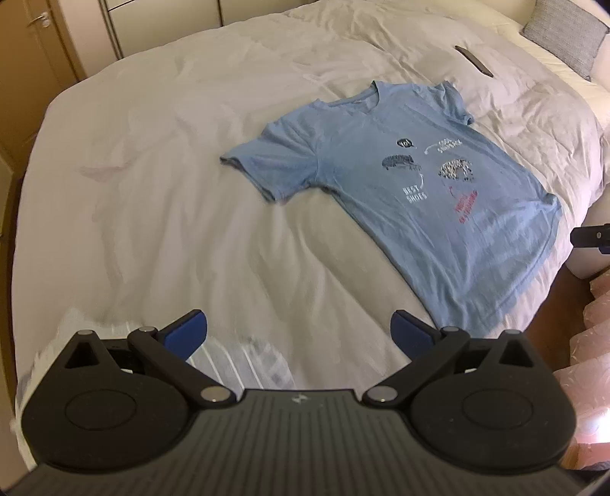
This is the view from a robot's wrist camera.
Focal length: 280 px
<question>Distance from camera to the spot at pixel x=334, y=124: does it exceed 90 centimetres? Yes or no?</question>
<answer>no</answer>
<question>Distance from camera to the white bed located at x=152, y=190: does it exceed 18 centimetres? Yes or no?</question>
<answer>yes</answer>
<question>Distance from camera to the light blue T-shirt located at x=412, y=190: does it exceed 60 centimetres? Yes or no?</question>
<answer>no</answer>
<question>Distance from camera to the spot at pixel x=347, y=250: does it exceed 80 centimetres? Yes or no?</question>
<answer>no</answer>
<question>Distance from camera to the spot at pixel x=202, y=20: does it exceed 300 centimetres? Yes or no?</question>
<answer>no</answer>
<question>Distance from camera to the spot at pixel x=503, y=194: does it exceed 60 centimetres? Yes or no?</question>
<answer>no</answer>
<question>What's the camera depth reading for the spot at pixel x=105, y=89 in cm? Tell me briefly.</question>
<answer>Close to 62.2 centimetres.</answer>
